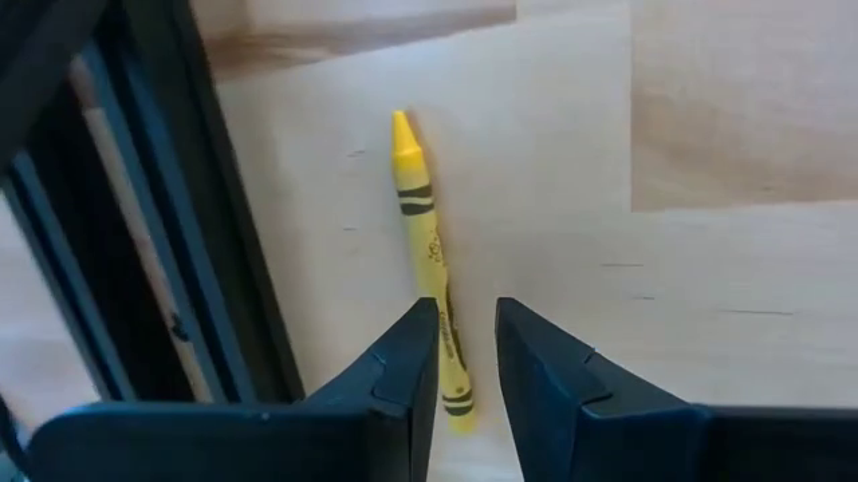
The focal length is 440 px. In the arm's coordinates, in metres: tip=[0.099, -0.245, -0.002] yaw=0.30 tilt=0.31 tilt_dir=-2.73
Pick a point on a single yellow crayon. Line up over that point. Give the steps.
Single yellow crayon: at (432, 287)
Going straight down, the gripper lands at: (483, 294)
Offset right in the image ≈ -0.014 m
Offset up in the image ≈ 0.002 m
Image right, in the arm's axes = (cos(yaw), sin(yaw)) = (cos(0.30), sin(0.30)) = (0.955, 0.296)
Image up, in the arm's axes = (-sin(yaw), cos(yaw)) = (-0.296, 0.955)
Move = offset right · image right + offset up · image up = -0.014 · (0.955, 0.296) + 0.002 · (-0.296, 0.955) = (-0.014, -0.002) m
Goal = tip + move = (0.099, -0.245) + (-0.014, -0.002) = (0.085, -0.247) m
Length of the move = √((-0.014)² + (-0.002)²) = 0.014 m
Lined up before the move (within 0.02 m)? 0.014 < 0.02, so yes
